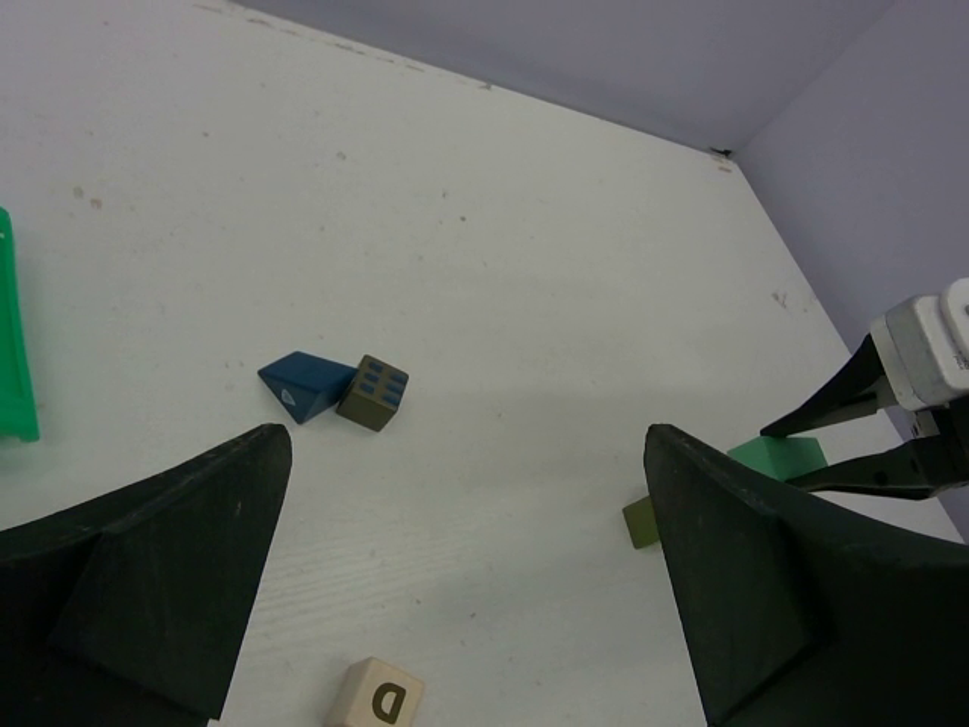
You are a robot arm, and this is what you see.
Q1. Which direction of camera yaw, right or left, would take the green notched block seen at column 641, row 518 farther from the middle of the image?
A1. left

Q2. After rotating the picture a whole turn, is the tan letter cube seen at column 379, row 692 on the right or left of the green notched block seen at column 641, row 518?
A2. left

